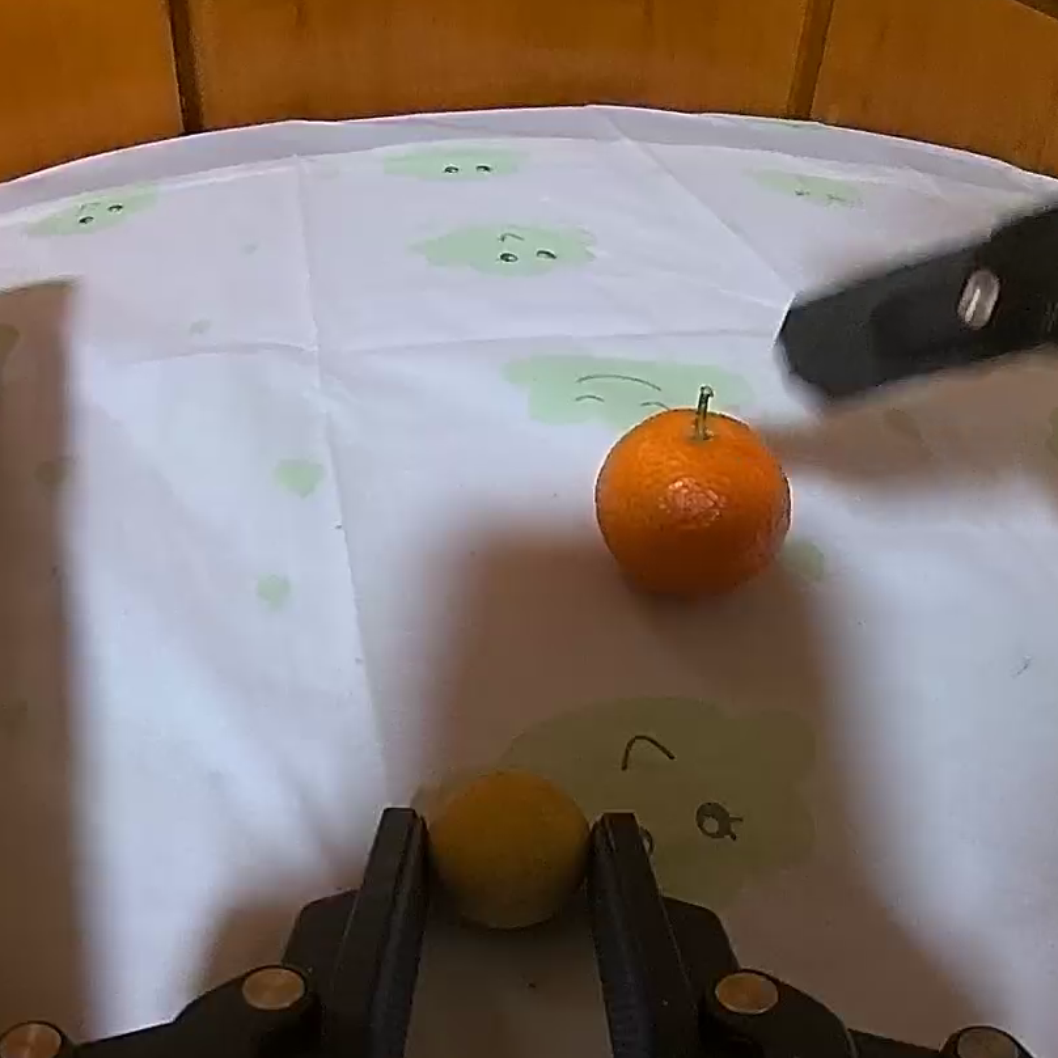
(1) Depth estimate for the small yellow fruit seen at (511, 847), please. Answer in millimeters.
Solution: about 111 mm
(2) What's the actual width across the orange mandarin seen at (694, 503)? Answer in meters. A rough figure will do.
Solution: about 0.04 m
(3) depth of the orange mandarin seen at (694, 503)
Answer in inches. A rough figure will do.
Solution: about 6 in
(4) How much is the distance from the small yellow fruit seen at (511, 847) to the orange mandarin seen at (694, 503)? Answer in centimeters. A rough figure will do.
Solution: about 7 cm
